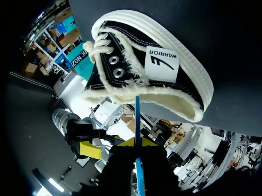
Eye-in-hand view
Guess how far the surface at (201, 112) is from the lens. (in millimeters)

86 mm

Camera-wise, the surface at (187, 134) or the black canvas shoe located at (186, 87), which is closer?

The black canvas shoe located at (186, 87)

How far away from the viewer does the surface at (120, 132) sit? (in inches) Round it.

109 in

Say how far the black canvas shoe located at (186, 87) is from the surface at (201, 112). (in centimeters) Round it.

4 cm

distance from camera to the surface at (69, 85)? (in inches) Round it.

109 in

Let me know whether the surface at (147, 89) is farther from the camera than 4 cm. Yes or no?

Yes

